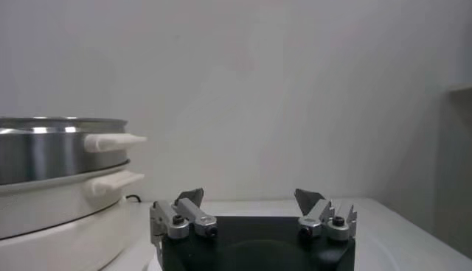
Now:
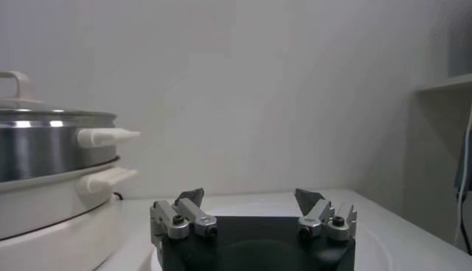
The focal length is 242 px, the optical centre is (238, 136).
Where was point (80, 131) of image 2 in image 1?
[87, 136]
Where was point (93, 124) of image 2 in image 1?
[102, 129]
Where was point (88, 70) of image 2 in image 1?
[110, 78]
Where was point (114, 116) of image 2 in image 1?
[125, 122]
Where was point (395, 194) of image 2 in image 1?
[423, 206]
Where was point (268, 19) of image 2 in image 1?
[282, 23]
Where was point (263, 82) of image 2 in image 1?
[277, 87]
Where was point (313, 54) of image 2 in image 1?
[329, 56]
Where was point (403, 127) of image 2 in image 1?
[432, 132]
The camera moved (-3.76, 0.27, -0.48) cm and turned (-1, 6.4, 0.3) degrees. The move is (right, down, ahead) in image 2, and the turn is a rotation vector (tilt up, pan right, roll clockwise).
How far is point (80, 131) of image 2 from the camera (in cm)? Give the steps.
Same point in image 1: (87, 136)
Lens distortion: small
With the camera's turn undone = (87, 136) rotated by (1, -6.4, -0.3) degrees = (46, 133)
Parallax in x = 46 - 80 = -34 px
Pixels from centre = 46 - 238 = -192 px
Depth = (focal length * move right - pixels from centre * move ahead) / parallax = (242 * (-3.76) - (-192) * (-0.48)) / (-34) = (-909.92 - 92.16) / (-34) = -1002.08 / (-34) = 29.5 cm
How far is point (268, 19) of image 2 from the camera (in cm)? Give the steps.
Same point in image 1: (282, 23)
Lens distortion: small
With the camera's turn undone = (282, 23) rotated by (1, -6.4, -0.3) degrees = (254, 19)
Parallax in x = 254 - 268 = -14 px
Pixels from centre = 254 - 238 = 16 px
Depth = (focal length * move right - pixels from centre * move ahead) / parallax = (242 * (-3.76) - 16 * (-0.48)) / (-14) = (-909.92 - (-7.68)) / (-14) = -902.24 / (-14) = 64.4 cm
